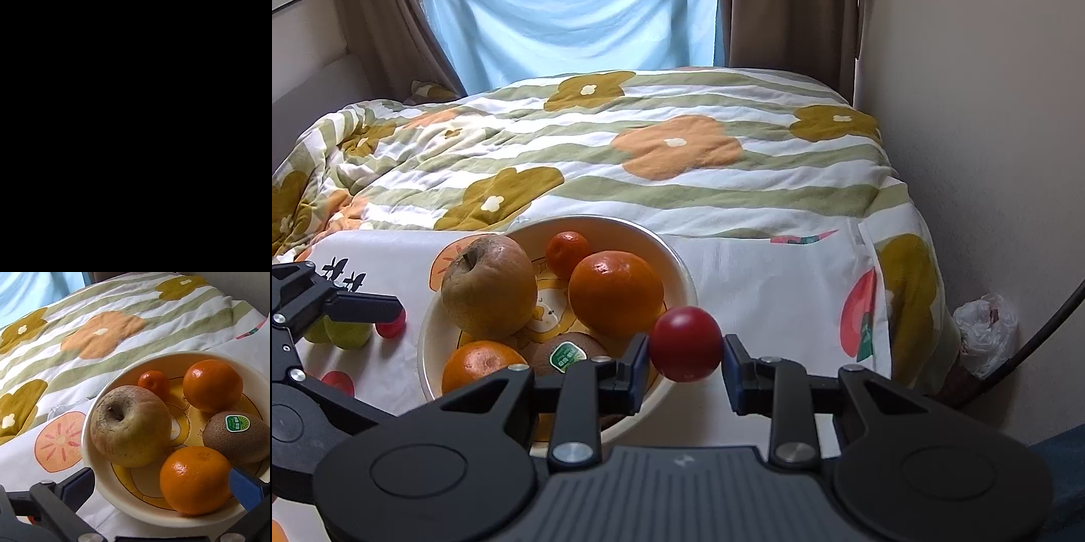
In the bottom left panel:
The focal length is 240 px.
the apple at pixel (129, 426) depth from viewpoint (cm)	19
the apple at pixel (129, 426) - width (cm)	7
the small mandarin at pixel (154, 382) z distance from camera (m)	0.26
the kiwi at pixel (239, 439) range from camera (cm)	19
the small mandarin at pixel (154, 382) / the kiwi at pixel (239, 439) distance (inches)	5
